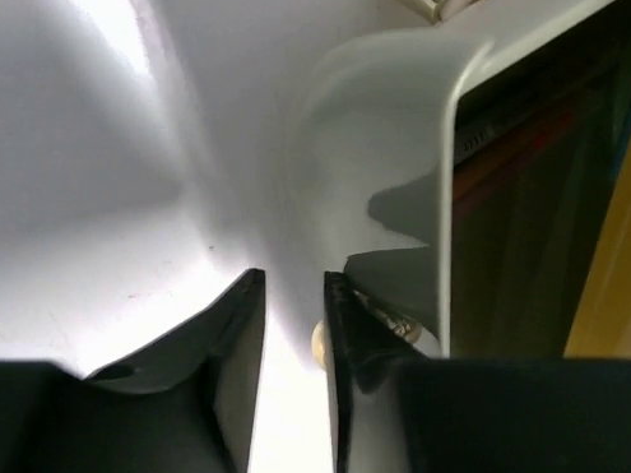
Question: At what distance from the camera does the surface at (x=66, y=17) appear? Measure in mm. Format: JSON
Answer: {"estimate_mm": 119}

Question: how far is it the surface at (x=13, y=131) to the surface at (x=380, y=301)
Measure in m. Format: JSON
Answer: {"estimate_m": 0.106}

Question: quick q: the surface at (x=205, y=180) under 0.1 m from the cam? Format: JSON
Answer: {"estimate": false}

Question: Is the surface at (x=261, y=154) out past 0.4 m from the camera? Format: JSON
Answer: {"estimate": false}

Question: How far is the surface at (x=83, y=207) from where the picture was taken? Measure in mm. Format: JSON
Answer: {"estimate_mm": 150}

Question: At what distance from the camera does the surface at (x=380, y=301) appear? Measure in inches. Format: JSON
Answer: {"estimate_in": 5.4}

